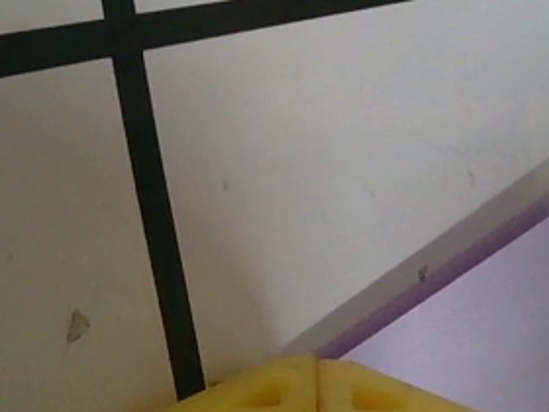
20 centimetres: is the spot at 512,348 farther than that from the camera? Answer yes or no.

no

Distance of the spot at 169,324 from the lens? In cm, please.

around 8.9 centimetres

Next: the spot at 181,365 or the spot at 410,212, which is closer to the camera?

the spot at 181,365

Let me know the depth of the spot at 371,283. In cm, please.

around 11.2 centimetres

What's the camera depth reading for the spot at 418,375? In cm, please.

around 12.1 centimetres

